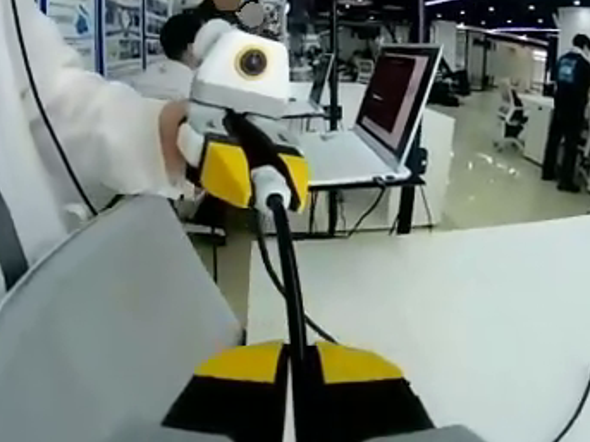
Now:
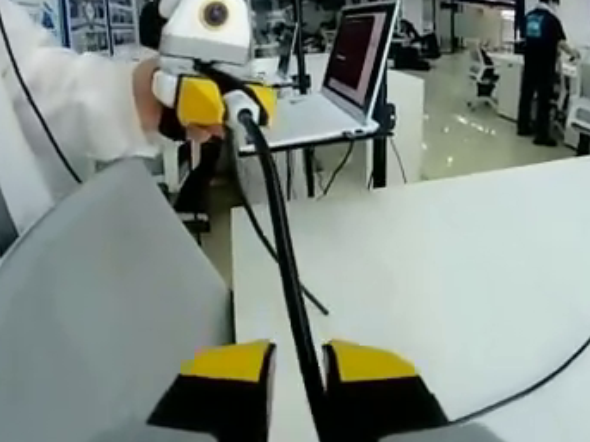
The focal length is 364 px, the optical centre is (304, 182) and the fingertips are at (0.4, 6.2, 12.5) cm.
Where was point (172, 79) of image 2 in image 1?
[199, 140]
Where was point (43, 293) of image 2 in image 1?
[52, 329]
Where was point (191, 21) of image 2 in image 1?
[226, 68]
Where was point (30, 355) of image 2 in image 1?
[35, 390]
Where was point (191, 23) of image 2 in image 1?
[226, 70]
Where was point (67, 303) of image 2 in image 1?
[76, 340]
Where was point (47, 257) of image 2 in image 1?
[60, 292]
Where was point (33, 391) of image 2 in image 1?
[36, 425]
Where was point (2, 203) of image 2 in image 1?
[11, 230]
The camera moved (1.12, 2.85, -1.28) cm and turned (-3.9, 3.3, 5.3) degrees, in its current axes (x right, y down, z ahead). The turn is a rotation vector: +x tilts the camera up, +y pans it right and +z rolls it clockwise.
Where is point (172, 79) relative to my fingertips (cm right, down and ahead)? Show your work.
Same point in image 1: (199, 140)
Lens distortion: too large to triangulate
Depth ≈ 26.8 cm
Right of the camera ≈ -10.5 cm
Down from the camera ≈ -8.2 cm
From the fingertips = (right, down, depth) − fingertips = (-10.5, -8.2, 26.8) − (0.4, 6.2, 12.5) = (-10.9, -14.4, 14.3) cm
Between the fingers? no
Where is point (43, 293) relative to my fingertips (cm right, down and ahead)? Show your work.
Same point in image 1: (52, 329)
Lens distortion: too large to triangulate
Depth ≈ 21.5 cm
Right of the camera ≈ -19.8 cm
Down from the camera ≈ 8.4 cm
From the fingertips = (right, down, depth) − fingertips = (-19.8, 8.4, 21.5) − (0.4, 6.2, 12.5) = (-20.2, 2.2, 9.0) cm
Between the fingers? no
